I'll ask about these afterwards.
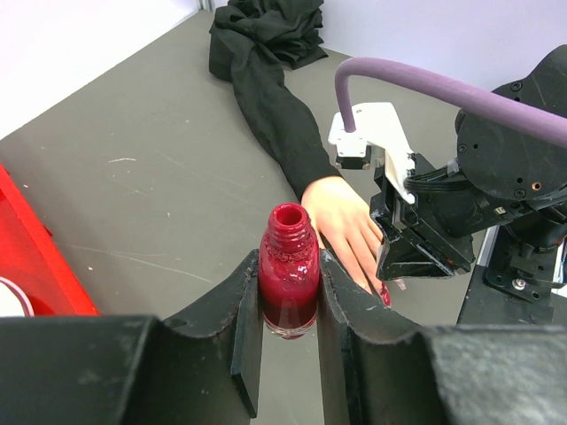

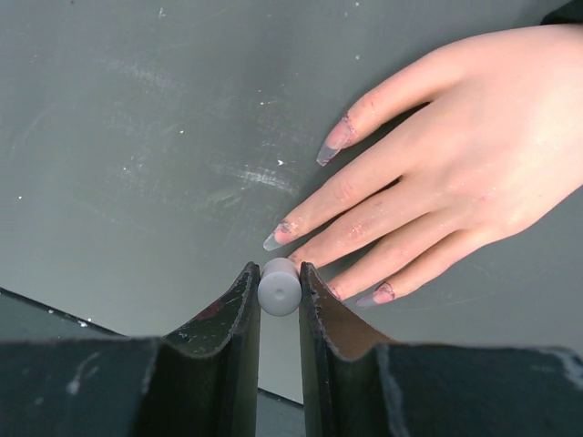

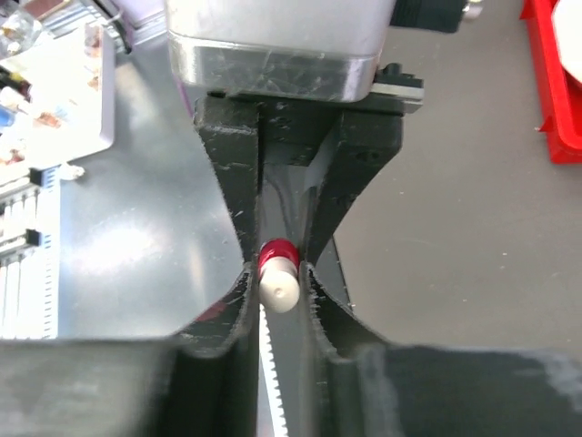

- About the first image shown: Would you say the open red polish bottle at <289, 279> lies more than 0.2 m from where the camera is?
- no
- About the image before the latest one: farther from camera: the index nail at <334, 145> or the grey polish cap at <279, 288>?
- The index nail is deeper.
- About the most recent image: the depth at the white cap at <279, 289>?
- That's 0.126 m.
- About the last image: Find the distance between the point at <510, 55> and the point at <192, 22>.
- 0.558 m
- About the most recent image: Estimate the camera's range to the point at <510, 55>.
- I'd say 0.481 m.
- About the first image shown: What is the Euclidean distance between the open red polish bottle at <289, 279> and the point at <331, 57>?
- My estimate is 0.671 m.
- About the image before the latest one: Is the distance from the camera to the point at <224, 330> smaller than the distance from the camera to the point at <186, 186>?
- yes
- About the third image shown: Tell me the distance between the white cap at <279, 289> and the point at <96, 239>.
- Roughly 0.565 m in a straight line.
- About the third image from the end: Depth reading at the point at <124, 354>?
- It's 0.033 m away.
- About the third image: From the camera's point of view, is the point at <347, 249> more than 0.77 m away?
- no
